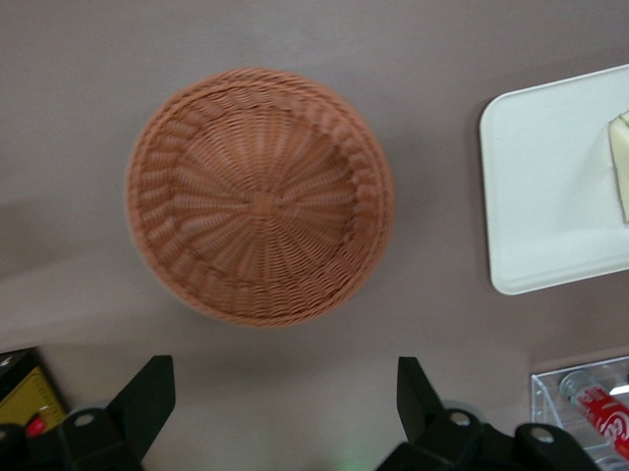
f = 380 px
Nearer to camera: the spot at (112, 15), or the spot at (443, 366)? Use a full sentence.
In this photo, of the spot at (112, 15) and the spot at (443, 366), the one closer to the camera is the spot at (112, 15).

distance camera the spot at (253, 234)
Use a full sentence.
The spot at (253, 234) lies at roughly 47.5 cm from the camera.

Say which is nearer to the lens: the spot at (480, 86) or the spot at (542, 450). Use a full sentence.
Of the spot at (542, 450) and the spot at (480, 86), the one nearer the lens is the spot at (542, 450).

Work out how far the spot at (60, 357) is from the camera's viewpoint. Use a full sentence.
The camera is separated from the spot at (60, 357) by 53.9 cm.

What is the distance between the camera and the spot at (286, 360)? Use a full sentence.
The spot at (286, 360) appears at a camera distance of 55.7 cm.

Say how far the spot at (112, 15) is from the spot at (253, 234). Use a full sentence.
A straight line from the spot at (112, 15) to the spot at (253, 234) would be 27.7 cm long.

